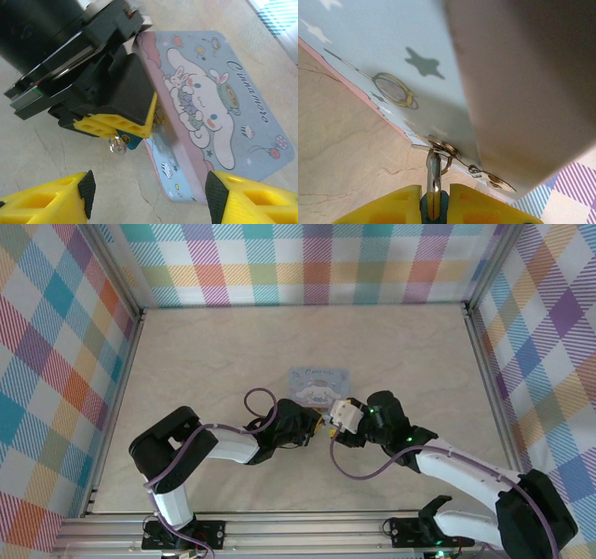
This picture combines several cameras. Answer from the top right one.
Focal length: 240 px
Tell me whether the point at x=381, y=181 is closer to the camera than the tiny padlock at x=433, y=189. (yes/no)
No.
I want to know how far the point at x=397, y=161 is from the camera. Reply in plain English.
Maybe 156 millimeters.
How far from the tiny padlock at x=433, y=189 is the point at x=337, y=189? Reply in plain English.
I get 57 millimeters.
